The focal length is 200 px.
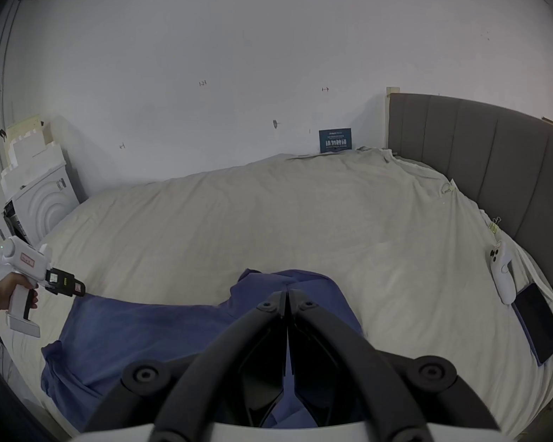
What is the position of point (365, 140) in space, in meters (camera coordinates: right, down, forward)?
(0.491, -0.440, 0.975)

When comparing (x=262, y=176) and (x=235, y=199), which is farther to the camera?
(x=262, y=176)

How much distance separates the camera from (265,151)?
102.5 centimetres

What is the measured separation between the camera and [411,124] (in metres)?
0.624

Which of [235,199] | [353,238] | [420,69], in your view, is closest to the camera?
[353,238]

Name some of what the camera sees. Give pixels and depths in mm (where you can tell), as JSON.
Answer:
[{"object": "shirt", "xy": [155, 330], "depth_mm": 291}, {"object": "grey headboard", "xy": [500, 172]}, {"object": "phone", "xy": [536, 323]}, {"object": "white controller", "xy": [503, 271]}]

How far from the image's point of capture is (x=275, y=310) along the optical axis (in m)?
0.085

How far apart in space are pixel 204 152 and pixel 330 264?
947 millimetres

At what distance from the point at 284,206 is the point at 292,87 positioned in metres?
0.676

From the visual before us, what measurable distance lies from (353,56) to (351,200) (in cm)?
80.9

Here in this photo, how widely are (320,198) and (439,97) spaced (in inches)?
21.63

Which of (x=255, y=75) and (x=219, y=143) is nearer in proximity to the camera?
(x=255, y=75)

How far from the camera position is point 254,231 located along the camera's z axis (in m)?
0.490

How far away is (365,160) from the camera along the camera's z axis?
29.25 inches

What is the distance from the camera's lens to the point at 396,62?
2.330 feet

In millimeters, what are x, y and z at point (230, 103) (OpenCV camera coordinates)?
(-241, -590, 883)

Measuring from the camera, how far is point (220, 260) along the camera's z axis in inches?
16.68

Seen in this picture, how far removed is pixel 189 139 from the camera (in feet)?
3.219
